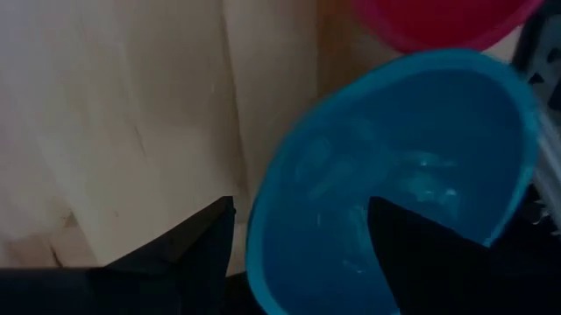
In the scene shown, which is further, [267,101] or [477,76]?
[267,101]

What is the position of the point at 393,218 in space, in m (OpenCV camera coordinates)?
(0.034, 0.018, 0.087)

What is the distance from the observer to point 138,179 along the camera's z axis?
15.1cm

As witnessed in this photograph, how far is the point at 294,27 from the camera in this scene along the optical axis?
143mm

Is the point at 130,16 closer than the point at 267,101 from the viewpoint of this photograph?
Yes

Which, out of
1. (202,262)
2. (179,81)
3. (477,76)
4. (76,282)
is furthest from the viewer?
(179,81)

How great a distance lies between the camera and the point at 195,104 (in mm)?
144

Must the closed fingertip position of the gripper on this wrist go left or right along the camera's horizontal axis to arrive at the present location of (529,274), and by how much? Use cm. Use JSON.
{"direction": "right", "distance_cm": 3.1}

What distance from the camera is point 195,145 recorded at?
15.3cm

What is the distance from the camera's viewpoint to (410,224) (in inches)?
3.13

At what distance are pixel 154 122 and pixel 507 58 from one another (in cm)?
23.5

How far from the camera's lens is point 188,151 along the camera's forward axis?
153mm

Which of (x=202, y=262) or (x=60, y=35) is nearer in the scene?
(x=202, y=262)

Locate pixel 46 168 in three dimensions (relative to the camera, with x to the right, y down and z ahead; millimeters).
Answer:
(-113, 4, 134)

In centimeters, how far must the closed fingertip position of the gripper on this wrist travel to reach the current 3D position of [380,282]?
7.9

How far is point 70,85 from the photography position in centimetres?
12.3

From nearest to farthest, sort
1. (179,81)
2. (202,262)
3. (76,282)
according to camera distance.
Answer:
1. (76,282)
2. (202,262)
3. (179,81)

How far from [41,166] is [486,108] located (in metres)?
0.207

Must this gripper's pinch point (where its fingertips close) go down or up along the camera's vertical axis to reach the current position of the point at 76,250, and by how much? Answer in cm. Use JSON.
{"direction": "down", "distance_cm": 3.1}

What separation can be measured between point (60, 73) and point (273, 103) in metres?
0.098

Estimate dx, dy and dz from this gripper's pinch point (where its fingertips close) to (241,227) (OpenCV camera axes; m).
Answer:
(-0.036, 0.023, 0.072)

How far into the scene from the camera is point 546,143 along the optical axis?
0.633 feet

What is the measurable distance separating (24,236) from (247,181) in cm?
11.8

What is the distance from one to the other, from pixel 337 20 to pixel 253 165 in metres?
0.092

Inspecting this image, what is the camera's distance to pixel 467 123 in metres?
0.131

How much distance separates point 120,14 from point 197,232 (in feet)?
0.338

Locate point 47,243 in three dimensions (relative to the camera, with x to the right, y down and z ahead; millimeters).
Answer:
(-125, 44, 149)
